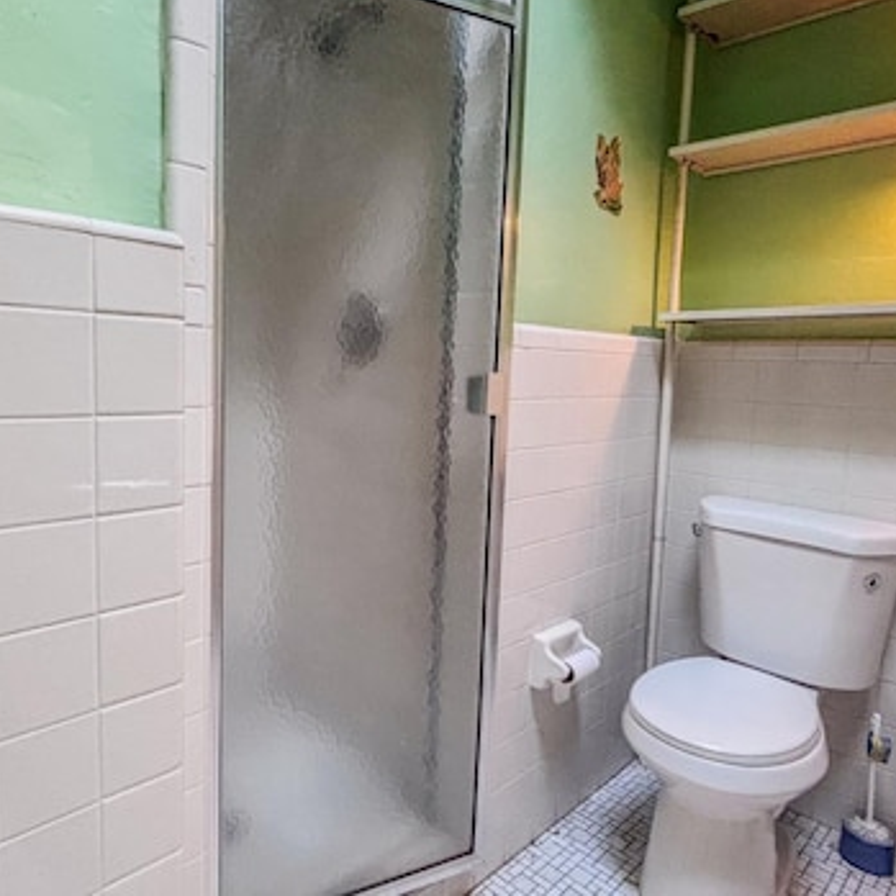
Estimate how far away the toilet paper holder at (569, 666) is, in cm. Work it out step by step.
Opposite edges: (564, 620), (564, 703)
Physical size ≈ 19.2 cm
Size in pixels = 703 − 620 = 83 px
Focal length ≈ 670 px
Distance = focal length × physical size ÷ size in pixels = 670 × 19.2 ÷ 83 = 155.0 cm
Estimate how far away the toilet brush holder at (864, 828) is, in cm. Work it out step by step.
Opposite edges: (875, 712), (875, 877)
Physical size ≈ 38.5 cm
Size in pixels = 877 − 712 = 165 px
Distance = focal length × physical size ÷ size in pixels = 670 × 38.5 ÷ 165 = 156.3 cm
